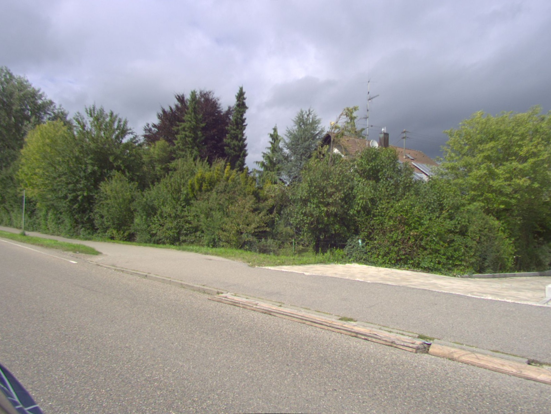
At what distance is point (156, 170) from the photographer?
30.8m

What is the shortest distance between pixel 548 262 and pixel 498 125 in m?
8.31

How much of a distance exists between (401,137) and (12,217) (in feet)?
153

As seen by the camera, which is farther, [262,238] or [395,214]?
[262,238]

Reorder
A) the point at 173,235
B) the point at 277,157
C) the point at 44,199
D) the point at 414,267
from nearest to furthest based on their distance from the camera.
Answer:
the point at 414,267
the point at 173,235
the point at 277,157
the point at 44,199

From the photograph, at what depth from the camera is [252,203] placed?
18054 millimetres

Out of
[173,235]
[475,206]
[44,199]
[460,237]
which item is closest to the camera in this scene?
[460,237]

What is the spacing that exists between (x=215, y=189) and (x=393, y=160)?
9.46 m

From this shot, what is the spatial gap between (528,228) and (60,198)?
28709 mm

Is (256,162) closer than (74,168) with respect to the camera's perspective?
No

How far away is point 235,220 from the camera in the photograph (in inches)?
640

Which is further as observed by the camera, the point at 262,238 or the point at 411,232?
the point at 262,238

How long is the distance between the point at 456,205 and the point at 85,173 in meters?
23.8

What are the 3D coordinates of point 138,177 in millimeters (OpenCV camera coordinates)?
(-10702, -2193, 26799)

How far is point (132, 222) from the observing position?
2351cm

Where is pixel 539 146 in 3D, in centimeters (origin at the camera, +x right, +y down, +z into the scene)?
(1065, -236, 1381)

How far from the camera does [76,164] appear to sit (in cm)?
2469

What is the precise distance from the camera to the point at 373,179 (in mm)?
12820

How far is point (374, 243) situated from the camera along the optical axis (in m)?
11.5

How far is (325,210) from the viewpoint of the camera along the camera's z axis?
11715mm

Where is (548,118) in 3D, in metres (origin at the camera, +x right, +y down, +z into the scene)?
(11.24, -3.54, 14.11)

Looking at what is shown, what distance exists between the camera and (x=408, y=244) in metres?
11.4

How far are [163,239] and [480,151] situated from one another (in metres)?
15.7
